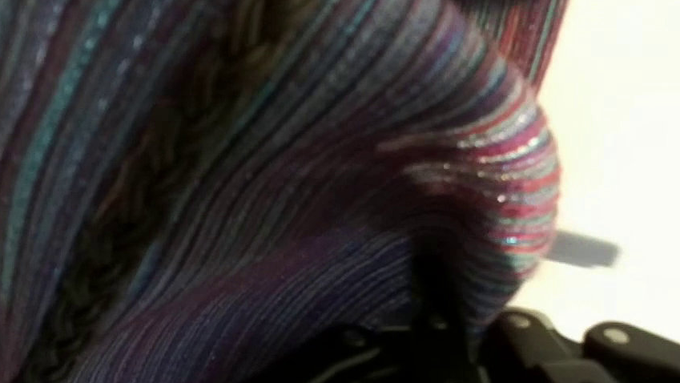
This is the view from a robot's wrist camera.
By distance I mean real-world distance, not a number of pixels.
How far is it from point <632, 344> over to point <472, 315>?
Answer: about 1.2 in
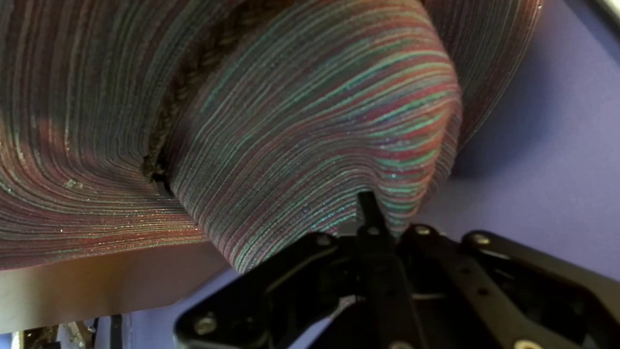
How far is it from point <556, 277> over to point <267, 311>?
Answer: about 3.2 in
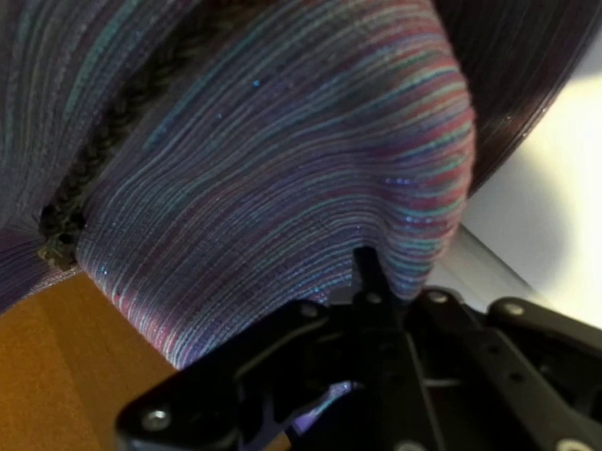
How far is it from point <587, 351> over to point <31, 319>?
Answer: about 22.7 in
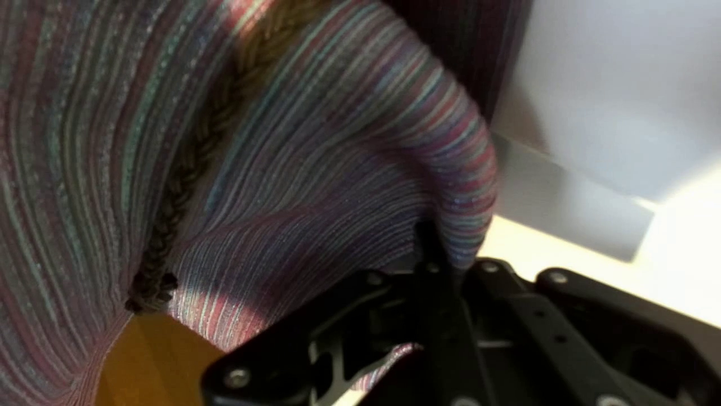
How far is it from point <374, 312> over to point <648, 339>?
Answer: about 2.6 in
